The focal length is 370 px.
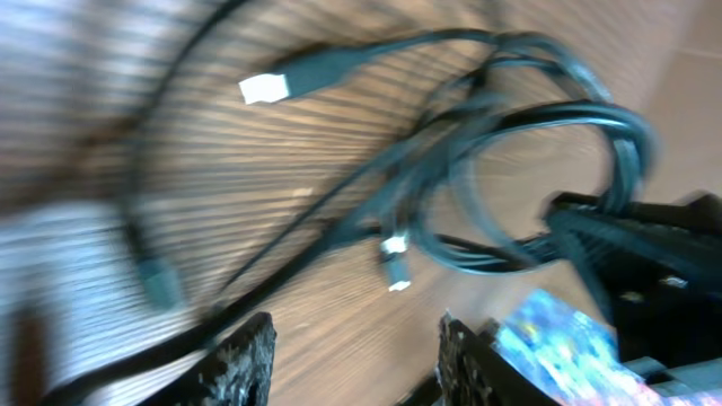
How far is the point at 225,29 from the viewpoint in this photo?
0.093m

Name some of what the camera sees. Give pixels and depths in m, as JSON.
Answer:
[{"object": "white-tipped plug", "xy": [265, 87], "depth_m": 0.109}]

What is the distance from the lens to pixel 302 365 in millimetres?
207

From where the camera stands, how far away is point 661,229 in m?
0.180

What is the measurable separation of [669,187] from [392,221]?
2.771 ft

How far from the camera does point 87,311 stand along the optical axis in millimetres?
101

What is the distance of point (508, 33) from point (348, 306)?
178 mm

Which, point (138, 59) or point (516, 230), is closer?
point (138, 59)

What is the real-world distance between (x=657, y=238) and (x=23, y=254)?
9.45 inches

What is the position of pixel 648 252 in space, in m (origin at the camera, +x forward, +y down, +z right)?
(0.177, 0.024, 0.140)

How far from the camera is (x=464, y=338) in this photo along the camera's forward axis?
7.8 cm

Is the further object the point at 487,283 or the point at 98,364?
the point at 487,283

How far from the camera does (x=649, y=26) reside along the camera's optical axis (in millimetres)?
451

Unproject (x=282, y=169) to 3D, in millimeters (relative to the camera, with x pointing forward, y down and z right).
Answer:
(129, -12, -28)

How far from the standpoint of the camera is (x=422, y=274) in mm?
278

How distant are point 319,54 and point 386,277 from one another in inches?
5.99

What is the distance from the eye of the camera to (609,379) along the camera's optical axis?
890mm

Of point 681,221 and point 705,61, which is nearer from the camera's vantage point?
point 681,221
